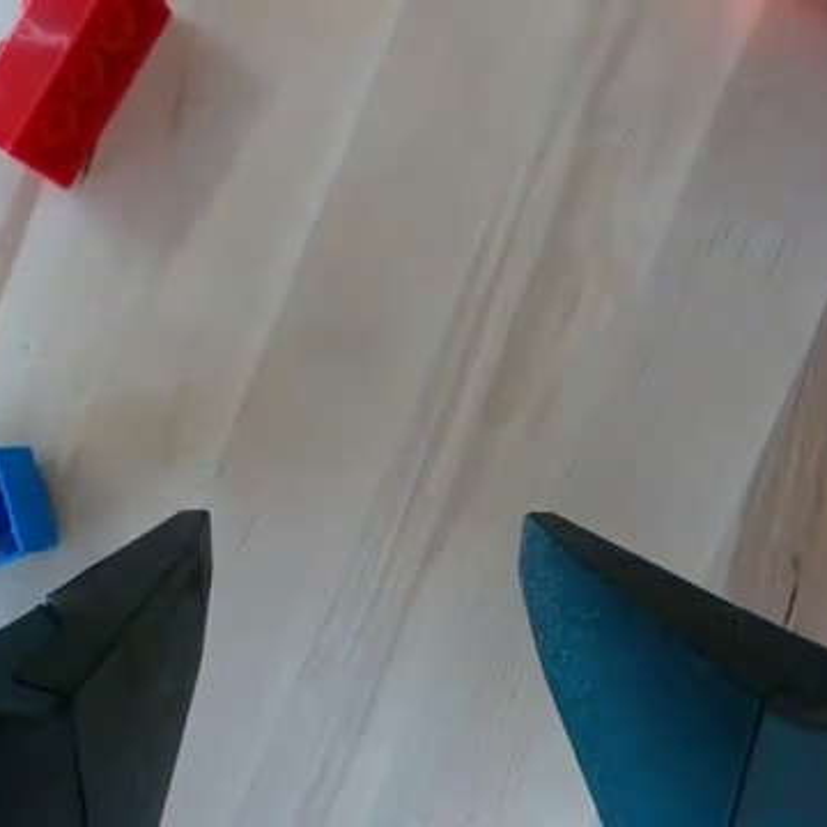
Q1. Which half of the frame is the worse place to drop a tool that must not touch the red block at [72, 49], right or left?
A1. Left

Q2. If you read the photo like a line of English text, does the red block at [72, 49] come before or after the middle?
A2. Before

